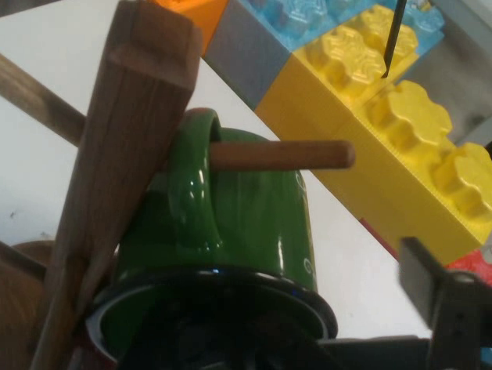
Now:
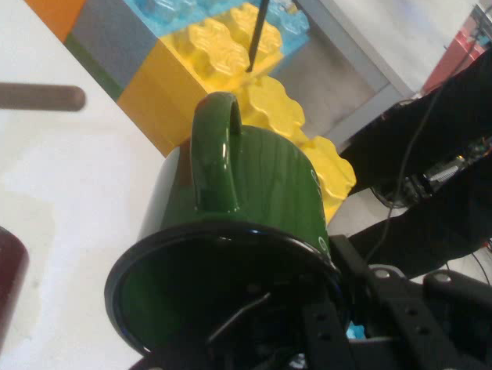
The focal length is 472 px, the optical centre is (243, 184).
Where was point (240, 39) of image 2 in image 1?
[374, 44]
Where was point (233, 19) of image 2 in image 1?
[365, 24]
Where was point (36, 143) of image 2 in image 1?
hidden
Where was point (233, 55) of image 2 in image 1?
[368, 61]
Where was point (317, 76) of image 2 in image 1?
[443, 73]
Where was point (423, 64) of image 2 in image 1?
out of view
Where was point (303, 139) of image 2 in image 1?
[449, 147]
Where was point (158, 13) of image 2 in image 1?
[290, 27]
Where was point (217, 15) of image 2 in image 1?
[347, 21]
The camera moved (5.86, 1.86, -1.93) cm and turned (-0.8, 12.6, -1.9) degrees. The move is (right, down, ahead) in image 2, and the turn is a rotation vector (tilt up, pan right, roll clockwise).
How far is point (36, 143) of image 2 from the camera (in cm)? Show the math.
Same point in image 1: hidden, so can't triangulate
Depth by eye ≈ 47.6 cm
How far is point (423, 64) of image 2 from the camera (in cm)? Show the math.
Same point in image 1: out of view, so can't triangulate
Depth by eye ≈ 139.2 cm
